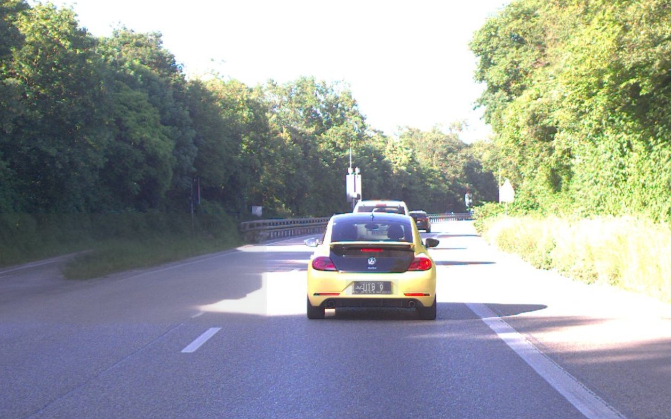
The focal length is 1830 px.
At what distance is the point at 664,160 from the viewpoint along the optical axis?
1942 inches

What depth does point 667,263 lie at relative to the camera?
31.6 meters

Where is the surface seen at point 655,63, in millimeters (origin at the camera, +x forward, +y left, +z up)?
(44493, -7800, 3537)

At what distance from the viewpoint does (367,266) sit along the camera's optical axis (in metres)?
23.5

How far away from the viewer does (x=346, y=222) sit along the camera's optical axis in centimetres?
2427

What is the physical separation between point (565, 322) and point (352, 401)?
406 inches

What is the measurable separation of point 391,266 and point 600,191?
4664 centimetres

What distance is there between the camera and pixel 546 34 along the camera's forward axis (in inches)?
3088

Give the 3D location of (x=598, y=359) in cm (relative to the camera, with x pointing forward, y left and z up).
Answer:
(1842, -266, -151)

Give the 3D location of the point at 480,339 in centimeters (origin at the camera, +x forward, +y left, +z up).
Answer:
(2078, -166, -147)

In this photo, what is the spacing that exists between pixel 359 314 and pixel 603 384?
989cm

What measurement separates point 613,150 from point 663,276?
103 ft

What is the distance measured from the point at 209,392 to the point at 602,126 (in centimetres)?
4550

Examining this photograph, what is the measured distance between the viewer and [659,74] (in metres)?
42.6

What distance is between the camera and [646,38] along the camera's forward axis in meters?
38.9

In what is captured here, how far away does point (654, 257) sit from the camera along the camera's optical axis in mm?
33188

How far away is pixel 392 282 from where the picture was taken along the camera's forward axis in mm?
23645
